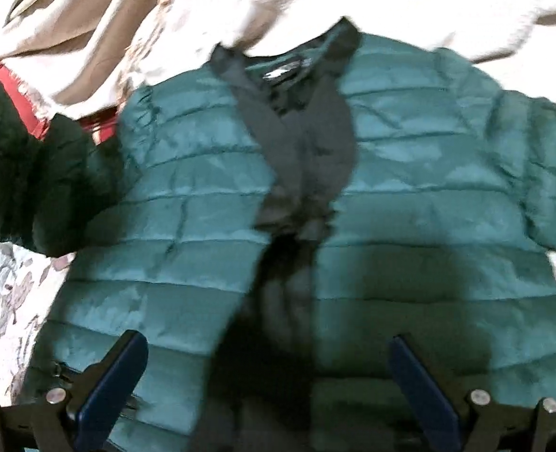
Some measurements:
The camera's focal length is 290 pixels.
the surface at 295,57 camera distance: 0.269 m
the surface at 414,390 observed depth: 0.078 m
the surface at 167,401 depth (from camera): 0.143 m
